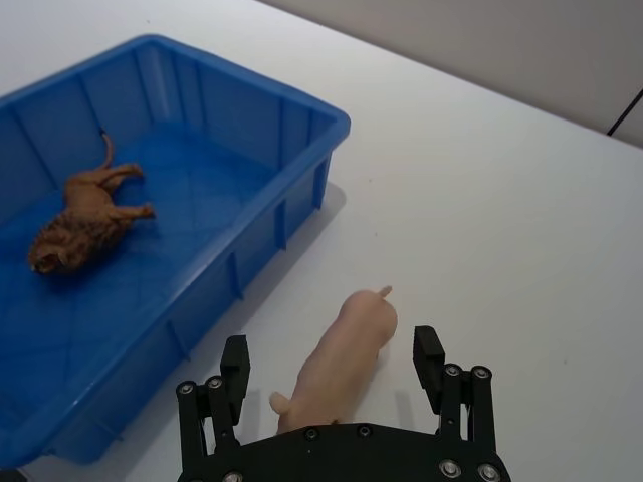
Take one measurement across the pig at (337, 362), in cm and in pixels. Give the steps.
True span ~ 3.1 cm
Opposite edges: (317, 346), (367, 386)
Span in pixels = sqrt((367 - 317)**2 + (386 - 346)**2) = 64 px
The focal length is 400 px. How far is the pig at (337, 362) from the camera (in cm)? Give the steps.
Depth = focal length * true span / span in pixels = 400 * 3.1 / 64 = 19.4 cm
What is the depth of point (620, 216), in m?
0.333
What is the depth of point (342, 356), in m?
0.179
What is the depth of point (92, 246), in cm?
22.8
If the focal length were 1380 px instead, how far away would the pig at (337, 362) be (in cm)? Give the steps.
Depth = focal length * true span / span in pixels = 1380 * 3.1 / 64 = 66.8 cm
